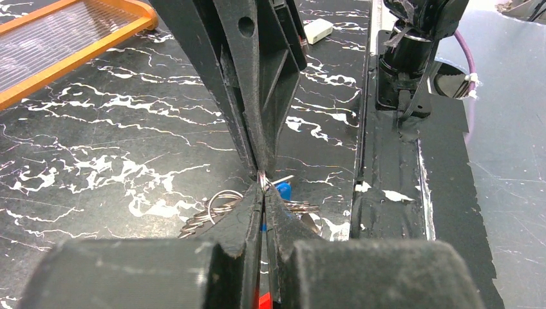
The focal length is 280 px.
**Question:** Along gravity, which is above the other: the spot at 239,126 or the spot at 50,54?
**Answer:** the spot at 239,126

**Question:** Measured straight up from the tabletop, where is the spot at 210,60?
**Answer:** 16.7 cm

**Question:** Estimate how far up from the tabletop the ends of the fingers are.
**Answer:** 12.1 cm

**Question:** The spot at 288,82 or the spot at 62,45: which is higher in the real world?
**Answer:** the spot at 288,82

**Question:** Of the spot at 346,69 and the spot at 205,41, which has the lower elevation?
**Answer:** the spot at 346,69

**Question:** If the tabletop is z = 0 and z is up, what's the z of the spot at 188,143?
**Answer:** 0.0 cm

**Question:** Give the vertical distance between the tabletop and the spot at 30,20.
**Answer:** 1.7 cm

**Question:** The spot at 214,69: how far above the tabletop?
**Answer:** 16.4 cm

